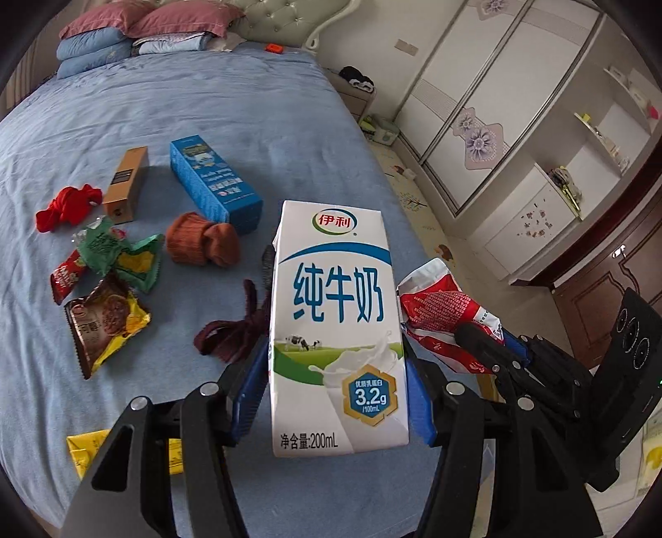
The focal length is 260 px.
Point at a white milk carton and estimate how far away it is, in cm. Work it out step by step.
Pixel: (337, 323)
Endpoints: (269, 330), (399, 323)
Span in the image = sqrt((399 - 269)**2 + (330 - 323)**2) = 130 px
Real span ~ 5.1 cm
Depth = focal length * real span / span in the image = 260 * 5.1 / 130 = 10.2 cm
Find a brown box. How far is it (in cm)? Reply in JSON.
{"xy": [125, 184], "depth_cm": 21.1}
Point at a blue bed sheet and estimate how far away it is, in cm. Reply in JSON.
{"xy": [206, 108], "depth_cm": 42.5}
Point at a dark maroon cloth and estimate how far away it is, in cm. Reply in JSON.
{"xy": [233, 335], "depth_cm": 19.3}
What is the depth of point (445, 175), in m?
1.494
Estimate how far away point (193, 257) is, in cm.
21.7
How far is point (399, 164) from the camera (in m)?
1.793
